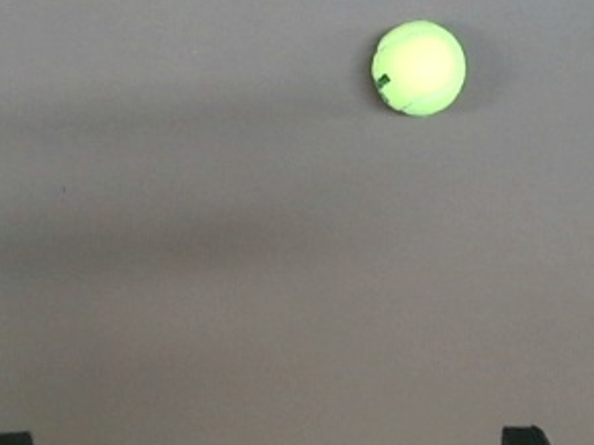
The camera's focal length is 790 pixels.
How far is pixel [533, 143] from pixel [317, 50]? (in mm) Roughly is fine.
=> Around 184 millimetres.
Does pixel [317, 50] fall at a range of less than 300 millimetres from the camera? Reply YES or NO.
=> NO.
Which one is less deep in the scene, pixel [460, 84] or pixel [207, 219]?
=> Pixel [460, 84].
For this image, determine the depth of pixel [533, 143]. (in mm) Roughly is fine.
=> Around 610 millimetres.
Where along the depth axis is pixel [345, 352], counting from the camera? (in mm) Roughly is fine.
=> Around 670 millimetres.
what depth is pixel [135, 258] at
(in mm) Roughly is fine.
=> Around 653 millimetres.
